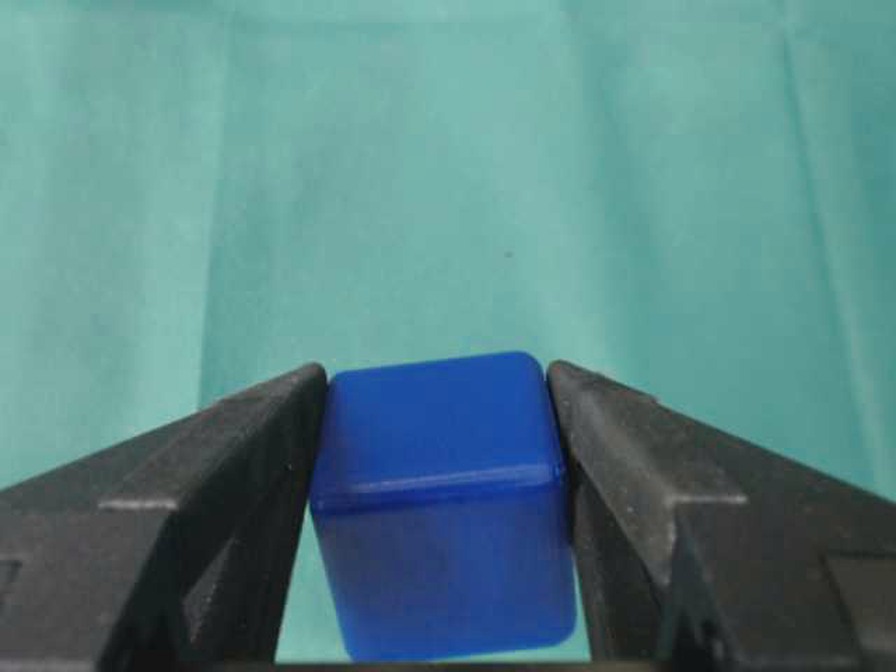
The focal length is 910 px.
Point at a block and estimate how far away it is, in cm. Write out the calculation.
Pixel: (440, 482)
Endpoints: (314, 524), (565, 494)
Span in pixels = √((565 - 314)² + (524 - 494)²) = 253 px
Real span ≈ 3.7 cm
Distance = focal length · real span / span in pixels = 910 · 3.7 / 253 = 13.3 cm
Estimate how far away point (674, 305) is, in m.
0.34
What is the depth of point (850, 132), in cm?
37.1
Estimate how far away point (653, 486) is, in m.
0.10
